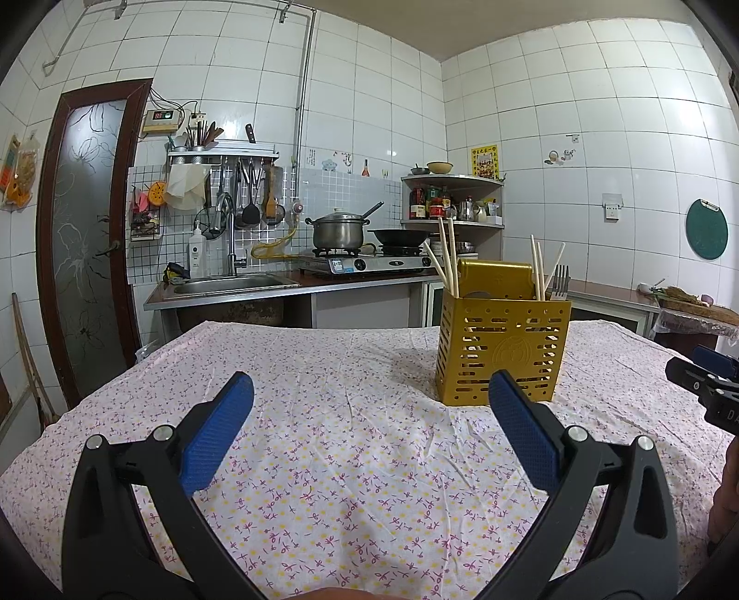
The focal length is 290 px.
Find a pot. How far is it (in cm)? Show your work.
Location: (337, 230)
Opposite edges: (344, 212), (352, 249)
Apparent size = √((352 − 344)² + (249 − 212)²) = 38 px
Actual size ≈ 18.0 cm
Depth = focal length × actual size / apparent size = 290 × 18.0 / 38 = 137.4 cm
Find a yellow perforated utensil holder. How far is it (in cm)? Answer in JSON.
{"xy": [486, 336], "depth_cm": 29.2}
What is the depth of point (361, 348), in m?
0.48
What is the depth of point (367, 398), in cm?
32.5
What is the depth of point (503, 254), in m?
1.94
